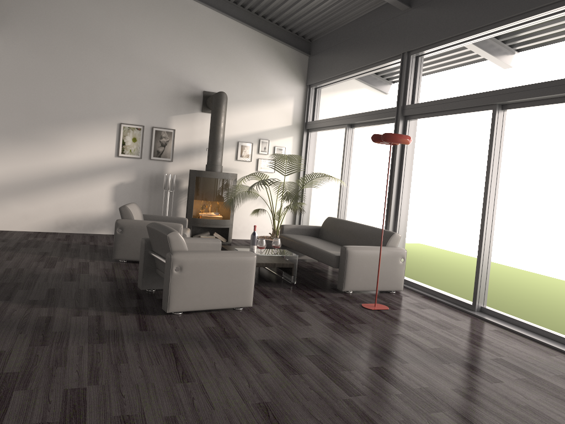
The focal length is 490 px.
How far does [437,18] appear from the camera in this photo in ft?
19.6

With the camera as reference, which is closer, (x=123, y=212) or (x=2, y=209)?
(x=123, y=212)

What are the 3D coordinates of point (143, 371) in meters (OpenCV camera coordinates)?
(-0.85, 1.10, 3.01)

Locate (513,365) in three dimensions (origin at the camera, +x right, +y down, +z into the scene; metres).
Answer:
(1.74, 1.30, 3.69)

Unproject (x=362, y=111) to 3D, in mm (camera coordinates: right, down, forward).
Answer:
(1643, -1685, 10073)

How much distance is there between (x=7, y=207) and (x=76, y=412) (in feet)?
21.1

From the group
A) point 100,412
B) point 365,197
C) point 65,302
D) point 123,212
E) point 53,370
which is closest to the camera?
point 100,412

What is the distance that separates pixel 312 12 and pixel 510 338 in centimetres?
595

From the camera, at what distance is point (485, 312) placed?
515 cm

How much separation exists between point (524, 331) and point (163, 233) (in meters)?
3.48

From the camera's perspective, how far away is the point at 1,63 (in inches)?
302

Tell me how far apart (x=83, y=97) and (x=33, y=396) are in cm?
649

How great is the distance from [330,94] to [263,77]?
144cm

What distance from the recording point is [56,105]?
26.3 ft

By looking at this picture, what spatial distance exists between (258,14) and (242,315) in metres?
6.43

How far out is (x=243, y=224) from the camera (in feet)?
30.5

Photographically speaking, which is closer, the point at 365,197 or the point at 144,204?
the point at 144,204

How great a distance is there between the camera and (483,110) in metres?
5.28

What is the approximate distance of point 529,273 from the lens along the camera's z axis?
8346 mm

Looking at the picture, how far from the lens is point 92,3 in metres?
8.10

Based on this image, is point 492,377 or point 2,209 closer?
point 492,377

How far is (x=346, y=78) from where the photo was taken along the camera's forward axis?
8.41m

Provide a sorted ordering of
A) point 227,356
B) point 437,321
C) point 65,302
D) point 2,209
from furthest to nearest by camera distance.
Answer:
point 2,209 → point 437,321 → point 65,302 → point 227,356
